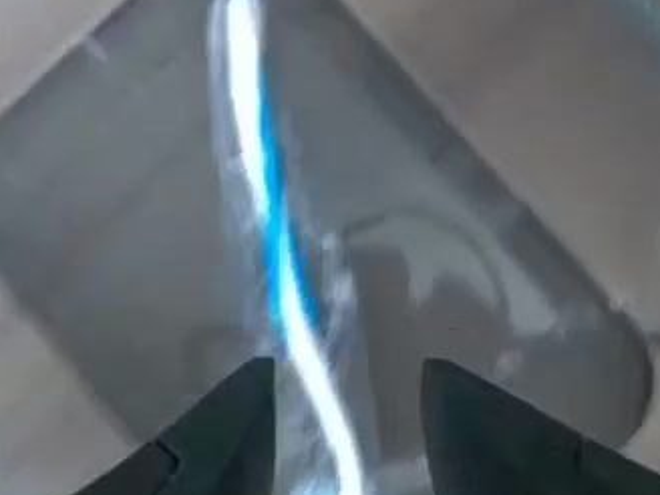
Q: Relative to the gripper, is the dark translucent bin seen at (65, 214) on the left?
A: yes
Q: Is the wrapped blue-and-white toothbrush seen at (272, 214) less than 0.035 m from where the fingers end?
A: no
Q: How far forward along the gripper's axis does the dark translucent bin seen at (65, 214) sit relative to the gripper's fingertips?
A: 0.075 m ahead.
